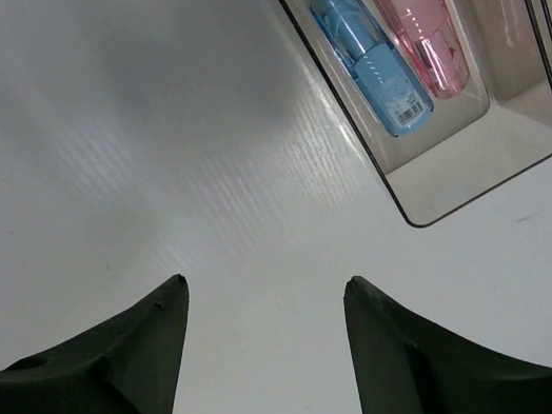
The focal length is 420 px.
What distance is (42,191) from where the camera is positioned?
0.23 metres

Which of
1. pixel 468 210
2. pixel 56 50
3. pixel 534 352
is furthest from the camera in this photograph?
pixel 534 352

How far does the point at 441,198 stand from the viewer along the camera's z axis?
0.660 feet

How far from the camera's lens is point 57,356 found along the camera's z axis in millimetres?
77

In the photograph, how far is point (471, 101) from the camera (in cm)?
23.0

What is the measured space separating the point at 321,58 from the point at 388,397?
6.65 inches

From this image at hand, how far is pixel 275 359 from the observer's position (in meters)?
0.31

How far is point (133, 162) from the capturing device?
0.23m

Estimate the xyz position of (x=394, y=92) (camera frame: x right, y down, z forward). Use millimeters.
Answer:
(59, -57, 209)

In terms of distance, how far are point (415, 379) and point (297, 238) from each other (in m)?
0.19

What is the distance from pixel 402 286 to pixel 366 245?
0.05 meters

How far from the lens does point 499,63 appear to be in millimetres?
220

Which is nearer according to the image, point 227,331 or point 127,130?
point 127,130

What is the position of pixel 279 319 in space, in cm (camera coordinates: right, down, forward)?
(0.3, 8.0, 29.0)

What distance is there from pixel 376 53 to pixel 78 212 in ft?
0.61

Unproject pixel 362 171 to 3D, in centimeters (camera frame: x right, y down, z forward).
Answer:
(5.1, -2.1, 24.4)

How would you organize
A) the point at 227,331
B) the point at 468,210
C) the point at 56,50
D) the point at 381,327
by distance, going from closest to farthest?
the point at 381,327 → the point at 56,50 → the point at 468,210 → the point at 227,331

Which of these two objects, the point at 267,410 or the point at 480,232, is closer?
the point at 480,232

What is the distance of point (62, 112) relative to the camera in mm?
214

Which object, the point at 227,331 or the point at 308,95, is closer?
the point at 308,95

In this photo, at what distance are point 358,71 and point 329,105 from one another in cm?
2.5

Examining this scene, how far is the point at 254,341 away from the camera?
298 mm

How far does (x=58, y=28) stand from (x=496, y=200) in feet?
0.86
